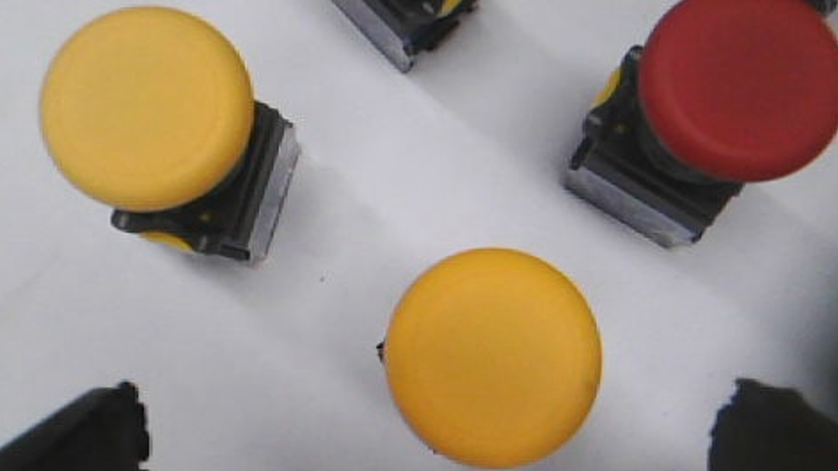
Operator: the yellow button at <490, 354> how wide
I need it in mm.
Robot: 38 millimetres
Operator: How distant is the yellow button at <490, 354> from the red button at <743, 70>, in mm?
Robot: 70 millimetres
